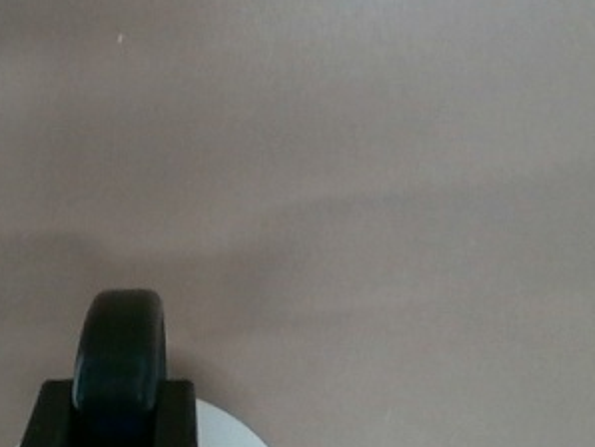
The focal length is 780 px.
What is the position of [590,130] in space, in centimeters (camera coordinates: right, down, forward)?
(8.6, -2.8, 24.4)

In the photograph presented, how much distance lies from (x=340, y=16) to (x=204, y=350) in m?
0.113

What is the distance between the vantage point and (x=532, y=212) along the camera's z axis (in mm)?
251

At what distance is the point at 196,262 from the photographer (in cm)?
24.2

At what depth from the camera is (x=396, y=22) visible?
0.741 ft

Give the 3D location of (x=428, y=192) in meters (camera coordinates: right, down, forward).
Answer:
(0.039, -0.010, 0.244)

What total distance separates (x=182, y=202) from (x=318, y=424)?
0.088 meters

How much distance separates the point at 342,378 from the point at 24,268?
4.24 inches

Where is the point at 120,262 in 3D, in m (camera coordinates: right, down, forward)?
(-0.055, 0.012, 0.239)

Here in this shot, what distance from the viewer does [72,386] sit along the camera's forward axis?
154mm

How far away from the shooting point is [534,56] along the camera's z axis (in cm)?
23.5

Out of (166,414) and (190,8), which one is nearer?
(166,414)

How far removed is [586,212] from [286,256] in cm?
9.2

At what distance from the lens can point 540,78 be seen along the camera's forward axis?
9.33 inches

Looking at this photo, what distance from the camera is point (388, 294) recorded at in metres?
0.254

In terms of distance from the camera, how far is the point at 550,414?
0.275 metres

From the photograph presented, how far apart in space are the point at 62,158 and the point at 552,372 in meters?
0.170

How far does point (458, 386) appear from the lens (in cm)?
26.7

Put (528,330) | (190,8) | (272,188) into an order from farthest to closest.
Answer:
(528,330)
(272,188)
(190,8)

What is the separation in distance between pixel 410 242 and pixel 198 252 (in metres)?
0.065

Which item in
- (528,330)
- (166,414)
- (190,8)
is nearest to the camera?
(166,414)

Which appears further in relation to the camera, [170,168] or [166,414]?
[170,168]
